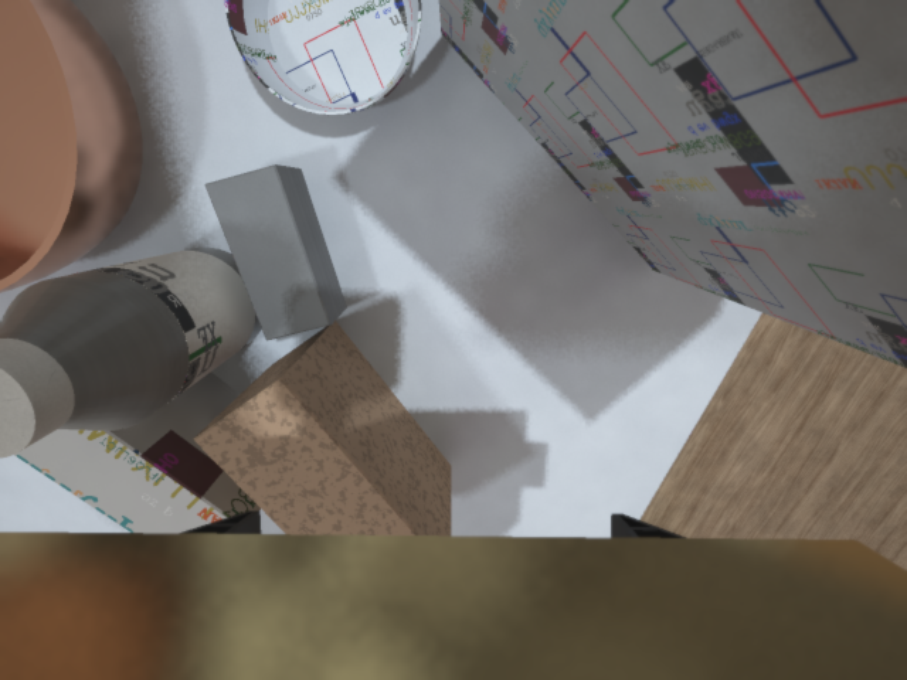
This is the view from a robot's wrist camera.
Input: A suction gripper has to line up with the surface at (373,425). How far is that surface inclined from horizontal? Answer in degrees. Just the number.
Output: 90
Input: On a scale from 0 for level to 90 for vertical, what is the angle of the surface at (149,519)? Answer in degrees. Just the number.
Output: 0
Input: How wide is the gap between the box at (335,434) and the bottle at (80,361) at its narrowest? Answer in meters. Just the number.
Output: 0.016
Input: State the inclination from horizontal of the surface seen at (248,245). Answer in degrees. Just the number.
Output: 0
